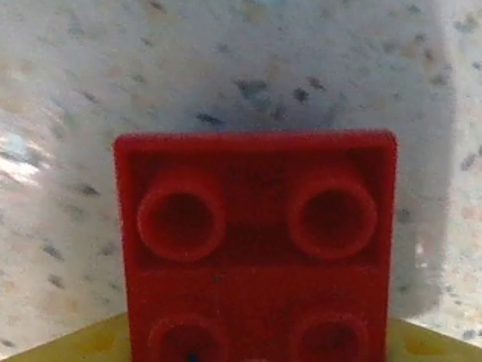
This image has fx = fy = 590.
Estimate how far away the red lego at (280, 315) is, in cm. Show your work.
Actual size ≈ 3.1 cm
Endpoints: (130, 315), (386, 315)
Apparent size = 386 − 130 = 256 px
Distance from the camera = focal length × actual size ÷ apparent size = 590 × 3.1 ÷ 256 = 7.1 cm
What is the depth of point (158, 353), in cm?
7.0
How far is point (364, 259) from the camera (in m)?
0.07
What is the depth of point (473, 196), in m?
0.09
